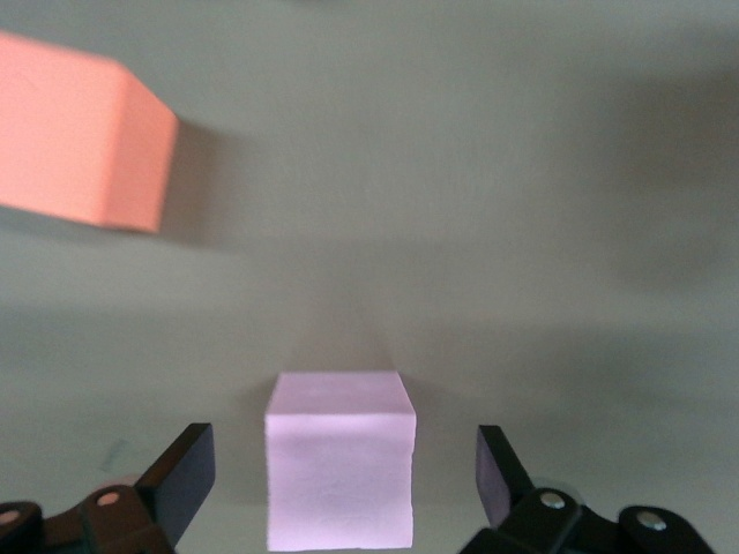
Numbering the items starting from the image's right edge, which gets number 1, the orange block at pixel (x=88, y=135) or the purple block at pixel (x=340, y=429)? The purple block.
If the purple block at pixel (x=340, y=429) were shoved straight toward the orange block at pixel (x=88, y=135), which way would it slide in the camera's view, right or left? Left.
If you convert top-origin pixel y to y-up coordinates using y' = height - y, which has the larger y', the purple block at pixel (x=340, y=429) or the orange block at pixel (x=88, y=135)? The orange block.
